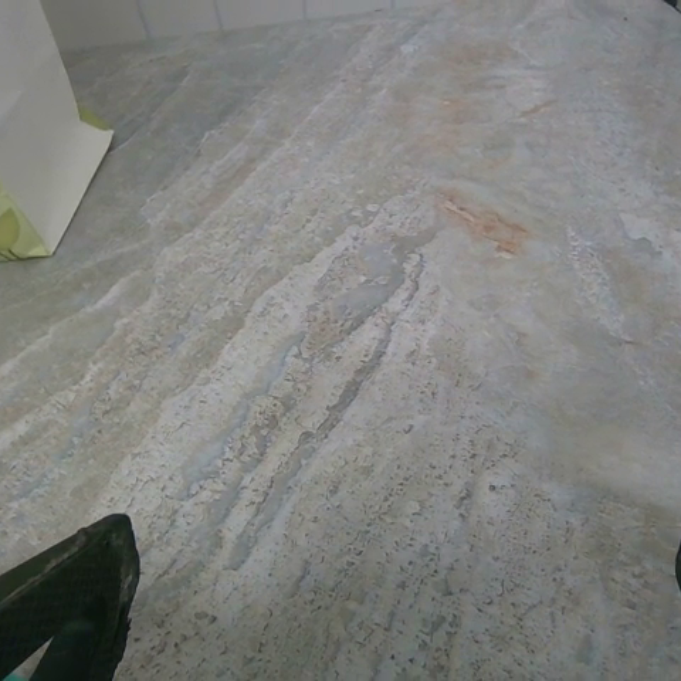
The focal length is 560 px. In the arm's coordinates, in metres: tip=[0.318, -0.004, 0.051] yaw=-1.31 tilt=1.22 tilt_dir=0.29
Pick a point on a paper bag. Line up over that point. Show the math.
Paper bag: pixel (17, 149)
Going straight down, the gripper lands at: (424, 627)
Error right in the image ≈ -0.162 m
Error up in the image ≈ 0.176 m
Image right, in the arm's axes = (cos(yaw), sin(yaw)) = (cos(-1.31), sin(-1.31)) = (0.258, -0.966)
Image up, in the arm's axes = (-sin(yaw), cos(yaw)) = (0.966, 0.258)
Move = error right * image right + error up * image up = -0.162 * (0.258, -0.966) + 0.176 * (0.966, 0.258) = (0.128, 0.202) m
Target = tip + move = (0.318, -0.004) + (0.128, 0.202) = (0.446, 0.198) m
Length of the move = sqrt(0.128^2 + 0.202^2) = 0.239 m
Lined up before moving (within 0.02 m)? 0.239 >= 0.02, so no
